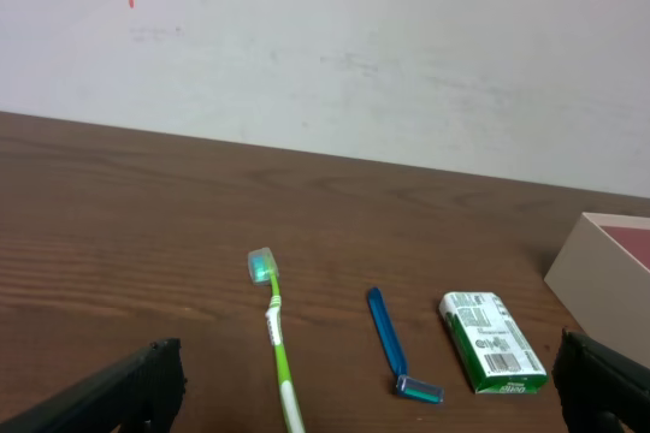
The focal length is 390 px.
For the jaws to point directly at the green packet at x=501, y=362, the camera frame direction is down.
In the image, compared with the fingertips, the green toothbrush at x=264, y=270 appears higher.
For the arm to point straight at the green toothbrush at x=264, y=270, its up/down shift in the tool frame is 12.1 centimeters down.
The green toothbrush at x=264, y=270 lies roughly 26.4 centimeters from the fingertips.
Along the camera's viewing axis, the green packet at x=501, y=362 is 28.9 centimeters out.
